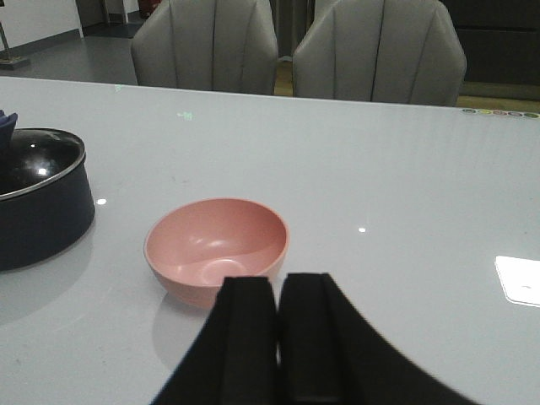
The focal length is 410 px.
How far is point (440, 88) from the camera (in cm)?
113.1
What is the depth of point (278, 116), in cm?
80.5
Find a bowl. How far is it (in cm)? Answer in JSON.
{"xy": [217, 244], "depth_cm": 44.3}
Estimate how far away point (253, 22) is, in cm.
127.2
